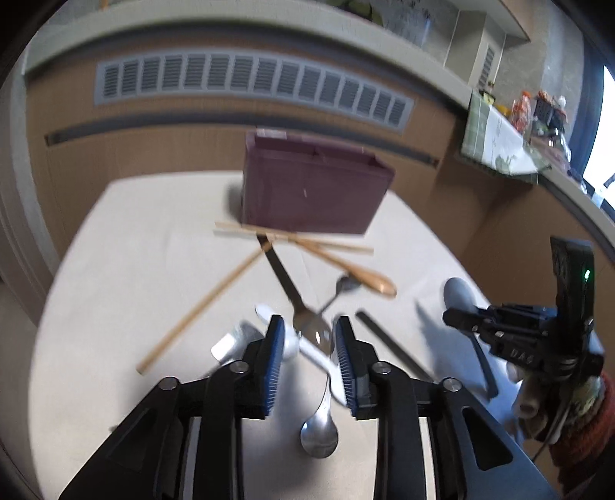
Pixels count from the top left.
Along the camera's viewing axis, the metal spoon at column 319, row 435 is 13.8 cm out.
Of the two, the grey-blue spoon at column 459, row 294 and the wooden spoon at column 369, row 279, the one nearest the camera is the grey-blue spoon.
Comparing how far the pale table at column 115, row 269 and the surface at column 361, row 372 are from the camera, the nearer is the surface at column 361, row 372.
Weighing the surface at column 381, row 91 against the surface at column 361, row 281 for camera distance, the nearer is the surface at column 361, row 281.
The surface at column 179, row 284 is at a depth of 20.5 cm.
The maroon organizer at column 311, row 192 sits 26.4 cm from the camera.
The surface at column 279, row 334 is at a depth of 10.0 cm.
